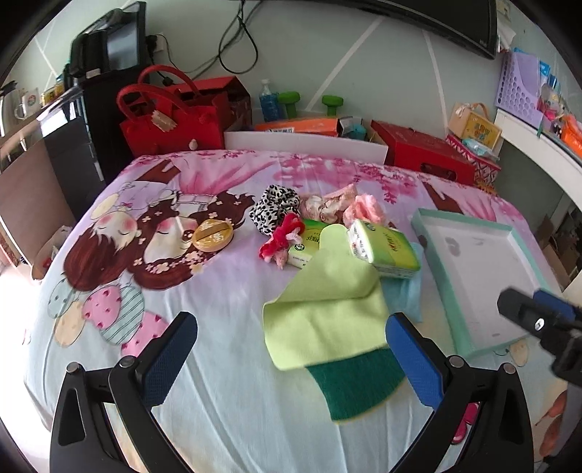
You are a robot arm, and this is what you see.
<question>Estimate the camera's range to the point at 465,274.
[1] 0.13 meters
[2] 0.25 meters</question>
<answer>2</answer>
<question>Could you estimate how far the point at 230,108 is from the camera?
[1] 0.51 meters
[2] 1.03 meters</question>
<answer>1</answer>
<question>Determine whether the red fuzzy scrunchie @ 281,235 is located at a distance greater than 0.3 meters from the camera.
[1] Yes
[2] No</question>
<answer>2</answer>
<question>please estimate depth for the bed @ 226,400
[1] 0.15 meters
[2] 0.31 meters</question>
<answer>1</answer>
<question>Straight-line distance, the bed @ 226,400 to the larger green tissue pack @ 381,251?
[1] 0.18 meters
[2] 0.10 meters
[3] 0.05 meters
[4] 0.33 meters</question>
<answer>1</answer>
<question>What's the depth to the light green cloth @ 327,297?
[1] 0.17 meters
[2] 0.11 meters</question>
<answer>1</answer>
